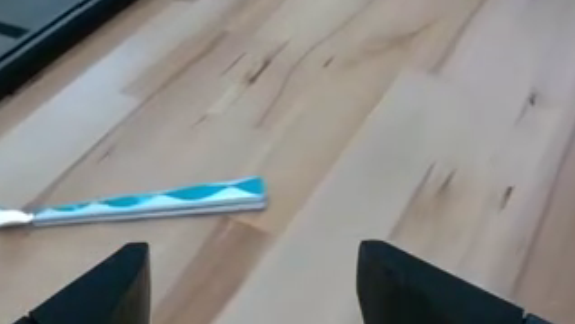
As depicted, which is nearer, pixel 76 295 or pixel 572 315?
pixel 76 295

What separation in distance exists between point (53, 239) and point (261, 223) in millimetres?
107

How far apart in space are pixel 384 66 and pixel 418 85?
0.028 m

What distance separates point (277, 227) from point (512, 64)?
0.184m

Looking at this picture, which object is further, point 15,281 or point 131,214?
point 131,214

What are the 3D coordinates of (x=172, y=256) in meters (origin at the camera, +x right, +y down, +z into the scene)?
(-0.055, 0.045, 0.274)

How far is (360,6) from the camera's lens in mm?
433

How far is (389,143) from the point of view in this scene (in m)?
0.323

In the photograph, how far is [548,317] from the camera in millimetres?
243

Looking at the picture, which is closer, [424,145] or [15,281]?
[15,281]

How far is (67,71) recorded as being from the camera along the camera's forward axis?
1.316 feet

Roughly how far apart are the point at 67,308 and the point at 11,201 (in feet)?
0.871

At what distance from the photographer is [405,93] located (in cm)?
35.6

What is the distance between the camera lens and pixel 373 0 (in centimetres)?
43.8

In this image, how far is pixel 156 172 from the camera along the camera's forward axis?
0.318 m

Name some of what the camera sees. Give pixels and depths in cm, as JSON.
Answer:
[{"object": "teal-handled knife", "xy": [60, 209], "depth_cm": 29.6}]

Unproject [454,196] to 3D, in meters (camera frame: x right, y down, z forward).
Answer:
(0.078, 0.016, 0.293)

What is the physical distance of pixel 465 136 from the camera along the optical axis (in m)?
0.324
